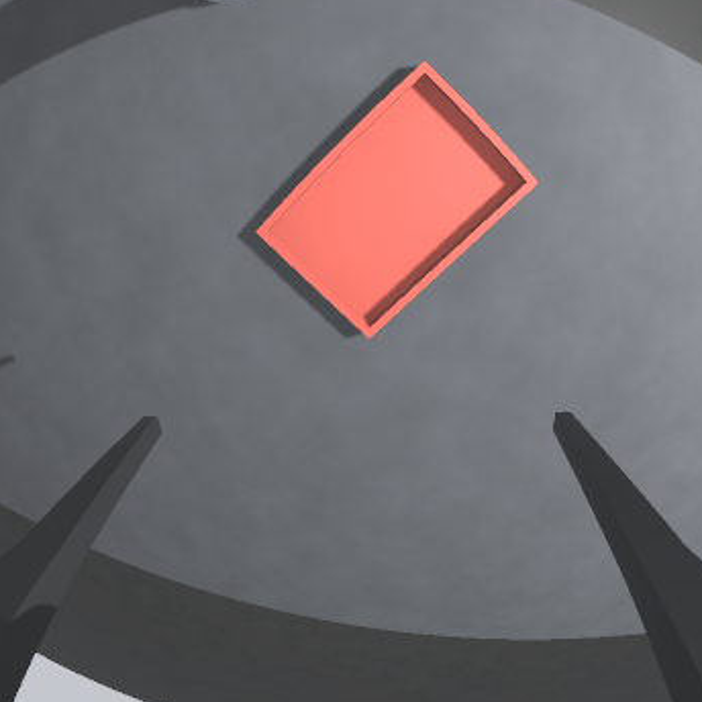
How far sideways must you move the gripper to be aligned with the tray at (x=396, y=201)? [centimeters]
1.7 cm right

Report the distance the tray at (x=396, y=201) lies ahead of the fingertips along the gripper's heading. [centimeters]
roughly 28.4 cm

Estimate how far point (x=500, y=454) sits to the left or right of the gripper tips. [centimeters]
12.6 cm right

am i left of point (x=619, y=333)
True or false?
true

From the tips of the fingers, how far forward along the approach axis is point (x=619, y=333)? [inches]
roughly 11.1 in

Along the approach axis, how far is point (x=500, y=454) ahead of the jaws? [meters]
roughly 0.280 m

